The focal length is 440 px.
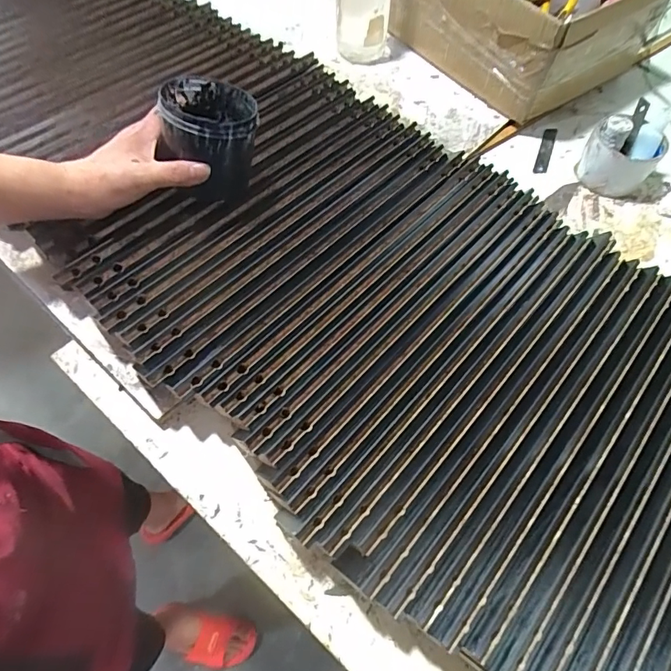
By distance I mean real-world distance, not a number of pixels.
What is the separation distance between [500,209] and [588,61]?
0.936ft

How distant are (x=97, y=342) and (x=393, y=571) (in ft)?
1.048

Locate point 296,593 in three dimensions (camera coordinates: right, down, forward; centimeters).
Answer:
(-2.8, 18.8, 32.3)

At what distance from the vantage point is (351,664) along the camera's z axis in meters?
0.302

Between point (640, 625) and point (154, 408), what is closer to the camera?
point (640, 625)

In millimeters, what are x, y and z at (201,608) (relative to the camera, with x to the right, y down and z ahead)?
(-325, 664, 1080)

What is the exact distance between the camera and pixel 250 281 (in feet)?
1.316

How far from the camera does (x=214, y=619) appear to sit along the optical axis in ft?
3.432

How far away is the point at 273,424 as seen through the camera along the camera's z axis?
0.342 meters

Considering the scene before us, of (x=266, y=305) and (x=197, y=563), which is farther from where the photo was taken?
(x=197, y=563)

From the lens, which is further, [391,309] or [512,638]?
[391,309]

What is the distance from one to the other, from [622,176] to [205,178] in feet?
1.571

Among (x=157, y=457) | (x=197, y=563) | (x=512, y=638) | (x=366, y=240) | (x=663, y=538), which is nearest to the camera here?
(x=512, y=638)

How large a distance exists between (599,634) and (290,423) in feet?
0.813

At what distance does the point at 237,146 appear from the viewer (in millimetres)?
394

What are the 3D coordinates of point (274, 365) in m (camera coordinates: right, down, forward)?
(-0.051, 0.025, 0.369)

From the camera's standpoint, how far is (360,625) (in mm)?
313

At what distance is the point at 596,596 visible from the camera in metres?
0.287

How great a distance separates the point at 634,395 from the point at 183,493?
38.0 cm

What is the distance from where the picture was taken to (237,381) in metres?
0.356

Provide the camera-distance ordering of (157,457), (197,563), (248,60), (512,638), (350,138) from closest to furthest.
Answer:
(512,638) → (157,457) → (350,138) → (248,60) → (197,563)

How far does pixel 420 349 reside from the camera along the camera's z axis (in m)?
0.378

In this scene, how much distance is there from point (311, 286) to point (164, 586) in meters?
1.034
